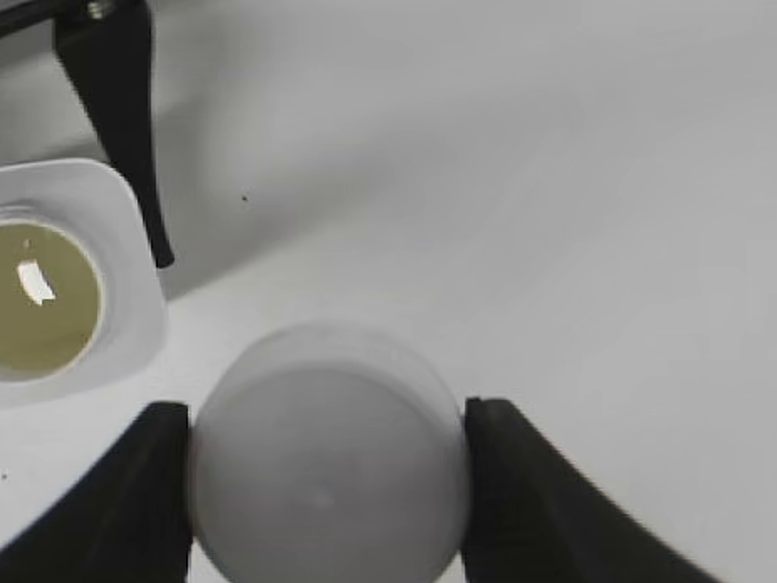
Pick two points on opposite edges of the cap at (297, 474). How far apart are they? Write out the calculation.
Physical span ≈ 3.5 cm
Edge pixels: (188, 474), (467, 474)
Span in pixels = 467 - 188 = 279 px
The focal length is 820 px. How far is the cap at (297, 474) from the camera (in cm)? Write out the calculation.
Distance = focal length * physical span / span in pixels = 820 * 3.5 / 279 = 10.3 cm
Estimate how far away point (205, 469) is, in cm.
10.3
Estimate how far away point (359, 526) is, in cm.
10.1
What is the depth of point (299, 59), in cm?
29.2
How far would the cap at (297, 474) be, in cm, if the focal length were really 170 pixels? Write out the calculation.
Distance = focal length * physical span / span in pixels = 170 * 3.5 / 279 = 2.1 cm
